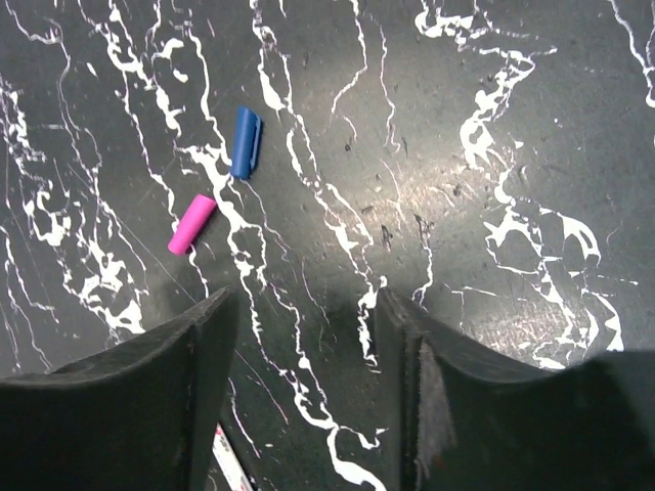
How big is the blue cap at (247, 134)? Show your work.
True size ≈ 4.1 cm
Edges: (242, 178), (250, 110)
Size in pixels = √((250 − 242)² + (178 − 110)²) = 68 px
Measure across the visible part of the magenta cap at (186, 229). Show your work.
True size ≈ 4.1 cm
Edges: (171, 252), (208, 198)
Size in pixels = √((208 − 171)² + (252 − 198)²) = 65 px
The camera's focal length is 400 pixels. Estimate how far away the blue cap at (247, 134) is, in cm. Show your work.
Depth = focal length × true size ÷ size in pixels = 400 × 4.1 ÷ 68 = 24.1 cm
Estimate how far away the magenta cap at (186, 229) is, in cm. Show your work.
Depth = focal length × true size ÷ size in pixels = 400 × 4.1 ÷ 65 = 25.2 cm
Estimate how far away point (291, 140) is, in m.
0.244
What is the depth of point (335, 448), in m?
0.239
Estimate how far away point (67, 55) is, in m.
0.279
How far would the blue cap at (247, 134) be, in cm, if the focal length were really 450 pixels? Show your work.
Depth = focal length × true size ÷ size in pixels = 450 × 4.1 ÷ 68 = 27.1 cm
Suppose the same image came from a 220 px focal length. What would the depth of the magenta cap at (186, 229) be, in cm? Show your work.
Depth = focal length × true size ÷ size in pixels = 220 × 4.1 ÷ 65 = 13.9 cm
